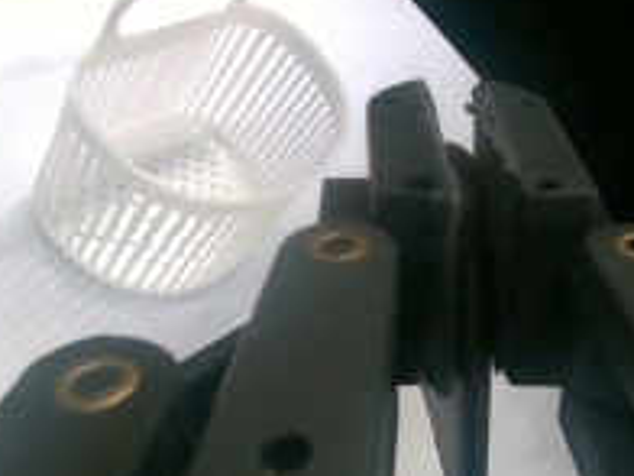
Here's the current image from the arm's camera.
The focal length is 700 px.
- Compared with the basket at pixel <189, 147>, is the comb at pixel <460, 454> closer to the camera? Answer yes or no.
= Yes.
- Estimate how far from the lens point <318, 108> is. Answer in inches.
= 14.3
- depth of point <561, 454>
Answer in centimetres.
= 42.6
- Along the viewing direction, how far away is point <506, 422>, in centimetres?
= 41.9
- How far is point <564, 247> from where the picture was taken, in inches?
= 3.3
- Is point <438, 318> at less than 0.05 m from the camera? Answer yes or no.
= No.
